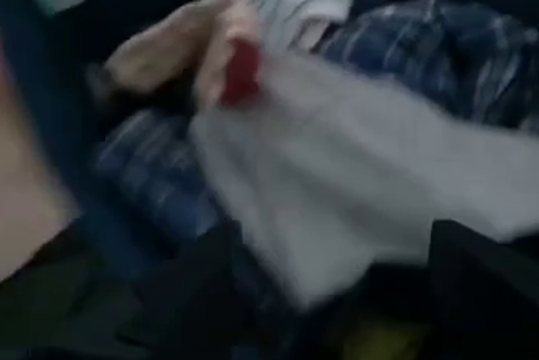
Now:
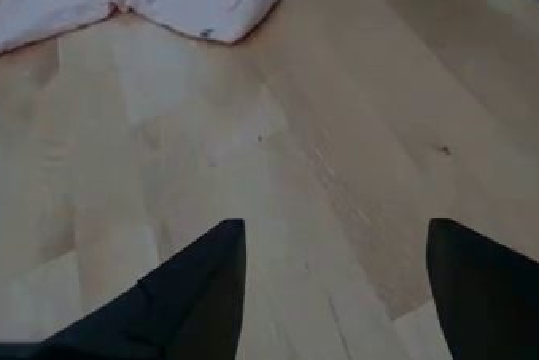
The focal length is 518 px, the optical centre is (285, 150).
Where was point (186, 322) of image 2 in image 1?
on the gripper
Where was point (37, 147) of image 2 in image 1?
out of view
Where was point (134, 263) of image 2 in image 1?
out of view
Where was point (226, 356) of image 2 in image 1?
on the gripper
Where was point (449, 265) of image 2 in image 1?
on the gripper
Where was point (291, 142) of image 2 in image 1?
out of view
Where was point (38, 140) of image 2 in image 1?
out of view
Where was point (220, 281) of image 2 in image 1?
on the gripper
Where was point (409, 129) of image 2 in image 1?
out of view
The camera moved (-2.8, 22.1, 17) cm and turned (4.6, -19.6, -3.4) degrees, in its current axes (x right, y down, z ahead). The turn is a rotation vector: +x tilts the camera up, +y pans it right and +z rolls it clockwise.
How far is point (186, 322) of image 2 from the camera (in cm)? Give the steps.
Match in image 1: it moves with the camera, so can't triangulate
Depth: about 6.5 cm
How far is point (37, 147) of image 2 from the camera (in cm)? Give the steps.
Match in image 1: out of view, so can't triangulate
Depth: about 33.5 cm
